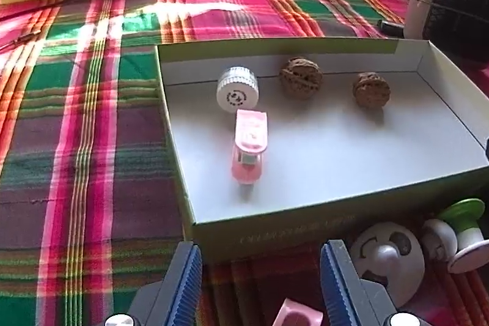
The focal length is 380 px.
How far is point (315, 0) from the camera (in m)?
0.430
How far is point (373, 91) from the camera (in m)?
0.264
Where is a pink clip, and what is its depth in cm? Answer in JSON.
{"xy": [250, 124], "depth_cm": 21.1}
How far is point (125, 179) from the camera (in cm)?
20.2
